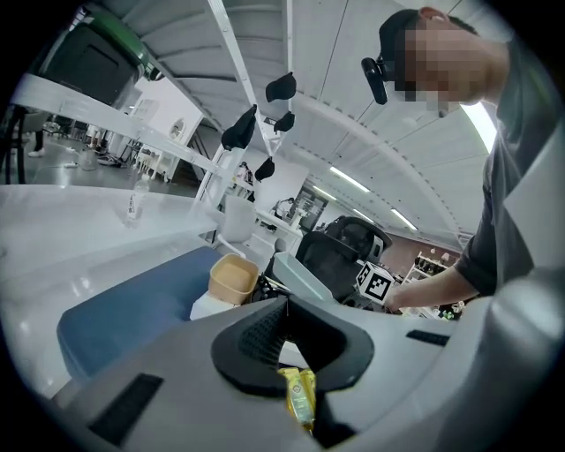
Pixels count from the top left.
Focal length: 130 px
Which is at a greater distance from the camera, pixel <210, 141> or pixel <249, 206>? Answer in a sentence.

That would be pixel <210, 141>.

Depth estimate for pixel <177, 204>, please. (in metres) Tell me briefly.

Depth: 0.90 metres.

Tell me how far into the scene pixel <364, 236> sits, measured from the camera. (in metres) Answer in a sentence.

It's roughly 0.51 metres from the lens.

What's nearer the camera in this picture, pixel <323, 259> or pixel <396, 144>? Answer in a sentence.

Pixel <323, 259> is in front.

Pixel <177, 204> to pixel <249, 206>, how far in metres? Answer in a sentence.

It comes to 0.66 metres.

What's the depth to pixel <396, 150> in metres? Tell me briefly.

Looks like 1.77 metres.

